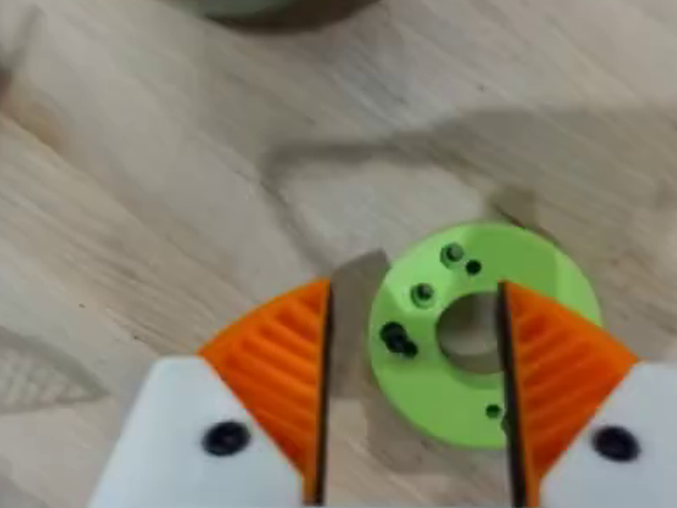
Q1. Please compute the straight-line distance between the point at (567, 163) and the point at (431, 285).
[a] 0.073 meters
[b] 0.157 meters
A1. [a]

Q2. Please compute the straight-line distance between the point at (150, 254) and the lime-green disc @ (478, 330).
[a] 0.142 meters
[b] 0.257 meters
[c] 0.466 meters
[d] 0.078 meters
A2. [a]

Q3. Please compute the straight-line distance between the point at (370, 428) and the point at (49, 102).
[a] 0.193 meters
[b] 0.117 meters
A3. [a]

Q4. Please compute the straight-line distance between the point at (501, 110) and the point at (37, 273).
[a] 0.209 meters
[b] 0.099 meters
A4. [a]

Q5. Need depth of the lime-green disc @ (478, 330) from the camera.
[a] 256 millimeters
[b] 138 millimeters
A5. [a]

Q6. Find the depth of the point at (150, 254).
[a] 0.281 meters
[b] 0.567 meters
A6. [a]

